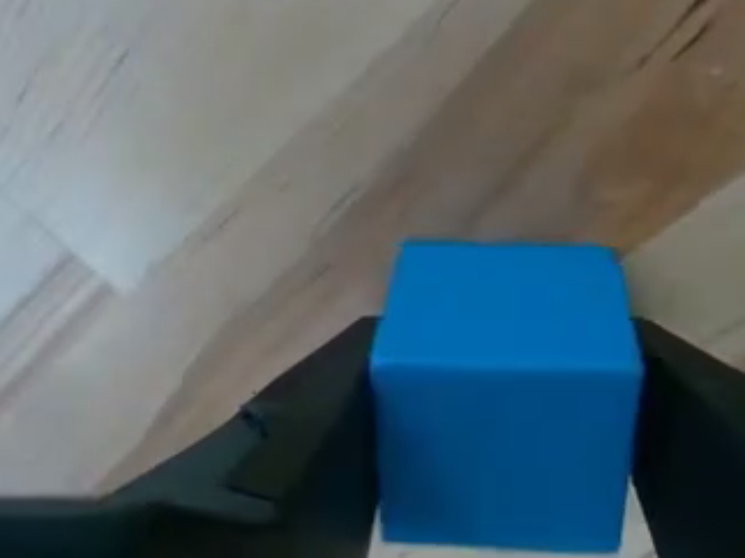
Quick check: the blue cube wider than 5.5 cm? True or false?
false
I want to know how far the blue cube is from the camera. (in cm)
8.5 cm
